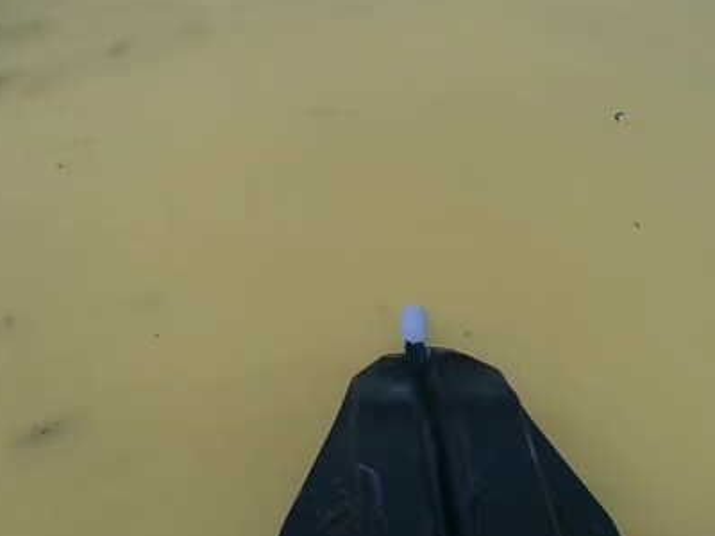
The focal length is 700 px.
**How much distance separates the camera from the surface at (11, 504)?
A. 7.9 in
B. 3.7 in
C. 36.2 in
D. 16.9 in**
B

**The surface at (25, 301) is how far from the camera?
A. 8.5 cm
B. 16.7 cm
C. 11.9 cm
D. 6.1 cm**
C

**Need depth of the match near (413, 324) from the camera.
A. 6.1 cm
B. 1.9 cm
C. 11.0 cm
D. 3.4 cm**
C

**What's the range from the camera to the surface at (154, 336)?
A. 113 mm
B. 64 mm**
A

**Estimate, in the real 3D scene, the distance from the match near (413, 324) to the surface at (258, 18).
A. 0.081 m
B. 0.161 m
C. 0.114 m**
C

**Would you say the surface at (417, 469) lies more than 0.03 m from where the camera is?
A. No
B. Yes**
B

